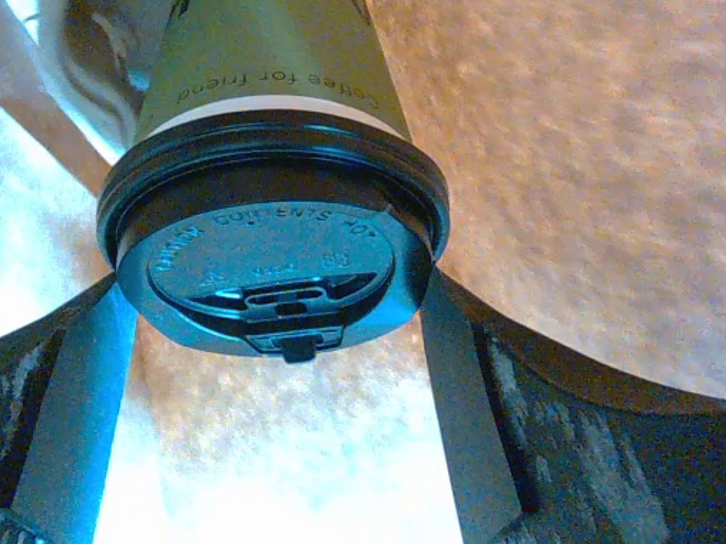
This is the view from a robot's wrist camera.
(1) The black lid closer than 2 centimeters to the fingertips?
(A) No
(B) Yes
Solution: (A) No
